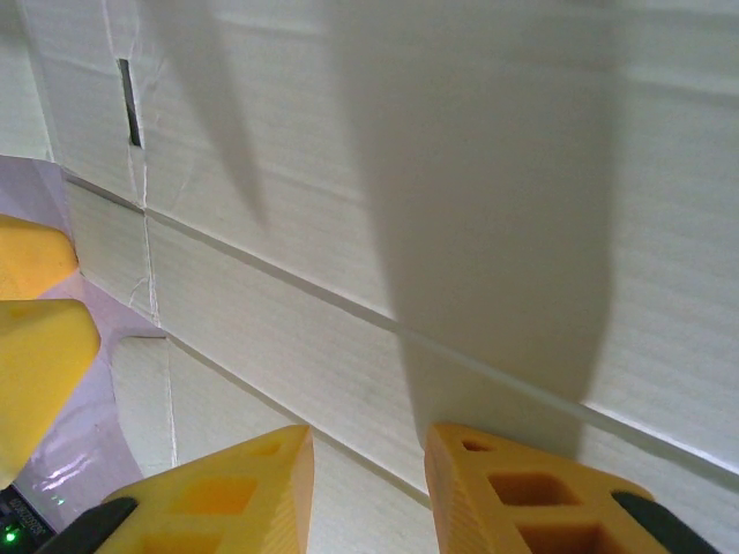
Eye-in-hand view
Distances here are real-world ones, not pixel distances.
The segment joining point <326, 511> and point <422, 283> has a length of 79 mm.
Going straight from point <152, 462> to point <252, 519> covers 149 mm.
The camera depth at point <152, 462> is 183 mm.
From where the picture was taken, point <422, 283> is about 82 mm away.
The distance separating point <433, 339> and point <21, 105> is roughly 146 mm.
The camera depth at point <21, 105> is 139 mm.
